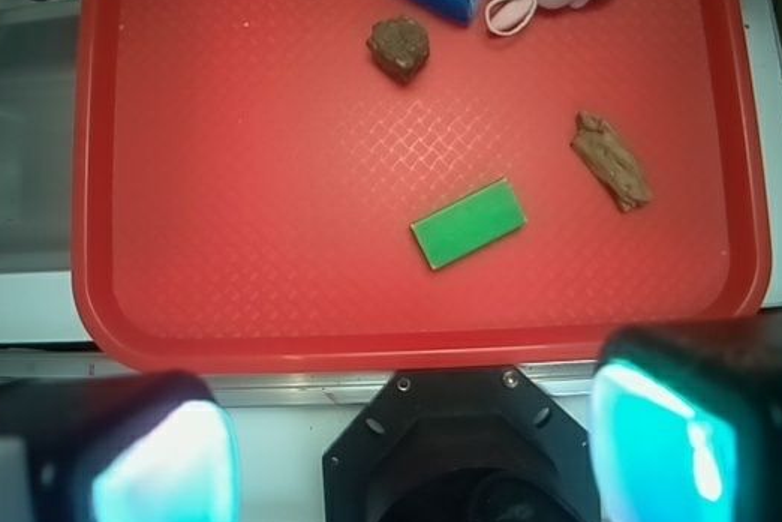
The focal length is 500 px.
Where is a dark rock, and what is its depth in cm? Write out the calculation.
Pixel: (399, 48)
Endpoints: (376, 23), (422, 68)
Apparent span = √((422 - 376)² + (68 - 23)²) = 64 px
Actual span ≈ 3.6 cm
Distance from the camera = focal length × actual span / apparent span = 500 × 3.6 / 64 = 28.1 cm
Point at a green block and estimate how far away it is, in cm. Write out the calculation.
Pixel: (471, 224)
Endpoints: (422, 248), (518, 199)
Apparent span = √((518 - 422)² + (248 - 199)²) = 108 px
Actual span ≈ 6.3 cm
Distance from the camera = focal length × actual span / apparent span = 500 × 6.3 / 108 = 29.2 cm
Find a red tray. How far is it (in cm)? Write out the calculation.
Pixel: (264, 311)
Endpoints: (75, 134), (753, 108)
Apparent span = √((753 - 75)² + (134 - 108)²) = 678 px
Actual span ≈ 41.4 cm
Distance from the camera = focal length × actual span / apparent span = 500 × 41.4 / 678 = 30.5 cm
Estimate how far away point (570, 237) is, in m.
0.298
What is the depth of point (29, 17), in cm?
31.1
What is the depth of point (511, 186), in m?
0.299
